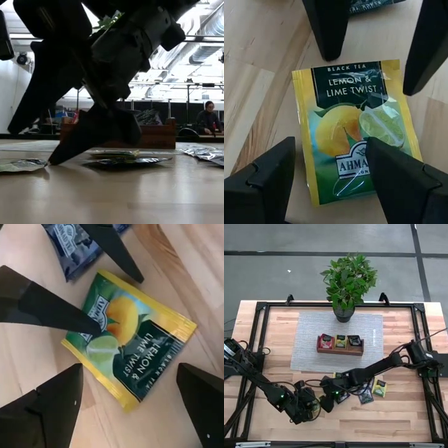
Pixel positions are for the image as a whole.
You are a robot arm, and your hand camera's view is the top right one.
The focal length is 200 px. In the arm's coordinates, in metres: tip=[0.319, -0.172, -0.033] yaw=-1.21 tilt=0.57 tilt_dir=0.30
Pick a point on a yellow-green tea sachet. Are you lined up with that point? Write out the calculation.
Yellow-green tea sachet: pixel (361, 130)
Spot straight below the gripper: (334, 148)
Gap right in the image ≈ 0.014 m
Gap up in the image ≈ 0.009 m
Image right, in the arm's axes = (cos(yaw), sin(yaw)) = (cos(-1.21), sin(-1.21)) = (0.353, -0.936)
Image up, in the arm's axes = (-sin(yaw), cos(yaw)) = (0.936, 0.353)
Move = gap right × image right + gap up × image up = 0.014 × (0.353, -0.936) + 0.009 × (0.936, 0.353) = (0.013, -0.010) m
Target = tip + move = (0.319, -0.172) + (0.013, -0.010) = (0.332, -0.182) m
Length of the move = √(0.013² + (-0.010)²) = 0.016 m
Lined up (within 0.02 m)? 0.016 < 0.02, so yes
